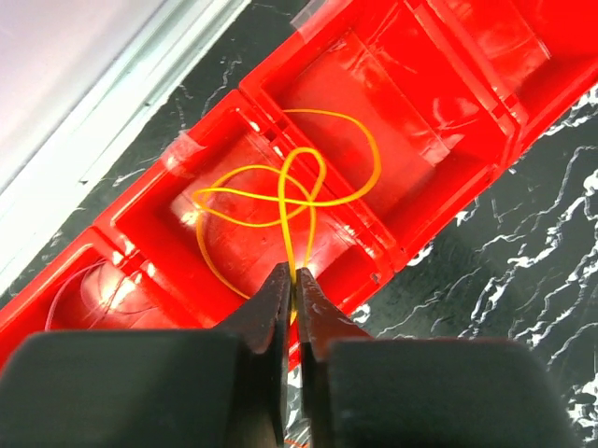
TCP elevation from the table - 6.5 inches
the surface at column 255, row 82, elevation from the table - 3.2 inches
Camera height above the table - 12.2 inches
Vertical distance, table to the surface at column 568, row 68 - 1.1 inches
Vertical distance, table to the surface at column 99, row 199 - 0.0 inches
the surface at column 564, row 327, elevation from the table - 0.0 inches
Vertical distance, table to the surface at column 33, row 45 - 1.8 inches
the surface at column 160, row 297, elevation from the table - 3.2 inches
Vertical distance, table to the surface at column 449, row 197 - 1.7 inches
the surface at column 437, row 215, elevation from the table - 1.8 inches
